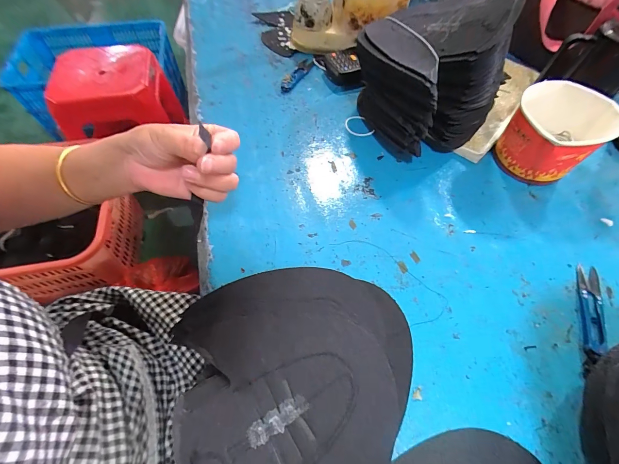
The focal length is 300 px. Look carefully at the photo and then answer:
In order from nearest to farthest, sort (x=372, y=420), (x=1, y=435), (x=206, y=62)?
(x=1, y=435)
(x=372, y=420)
(x=206, y=62)

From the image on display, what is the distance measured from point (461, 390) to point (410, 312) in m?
0.08

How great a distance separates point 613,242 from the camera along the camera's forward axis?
370mm

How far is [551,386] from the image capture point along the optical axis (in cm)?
28.3

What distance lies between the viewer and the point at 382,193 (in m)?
0.40

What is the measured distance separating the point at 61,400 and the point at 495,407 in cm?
35.6

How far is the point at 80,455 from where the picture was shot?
24.3cm

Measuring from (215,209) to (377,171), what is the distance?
0.22 metres

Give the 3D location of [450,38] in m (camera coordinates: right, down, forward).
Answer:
(0.178, -0.244, 0.373)

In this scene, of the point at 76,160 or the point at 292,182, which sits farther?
the point at 292,182

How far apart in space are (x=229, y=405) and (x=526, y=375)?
278 millimetres

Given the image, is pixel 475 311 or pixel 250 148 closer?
pixel 475 311

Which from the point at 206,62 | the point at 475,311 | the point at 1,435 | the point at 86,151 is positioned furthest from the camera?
the point at 206,62

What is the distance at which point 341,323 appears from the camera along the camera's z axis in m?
0.28

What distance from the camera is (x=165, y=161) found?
0.25m

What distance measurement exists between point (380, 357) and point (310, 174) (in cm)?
24.5

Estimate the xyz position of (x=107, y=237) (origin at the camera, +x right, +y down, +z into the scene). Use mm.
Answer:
(-583, 15, 854)

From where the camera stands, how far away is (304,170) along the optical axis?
41.1cm

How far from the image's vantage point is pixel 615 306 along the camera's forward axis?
0.32 m

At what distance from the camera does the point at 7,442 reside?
0.17 metres

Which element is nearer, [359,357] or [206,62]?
[359,357]

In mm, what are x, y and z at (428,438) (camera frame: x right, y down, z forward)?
(104, 180, 258)

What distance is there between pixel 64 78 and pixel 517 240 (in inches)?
53.65
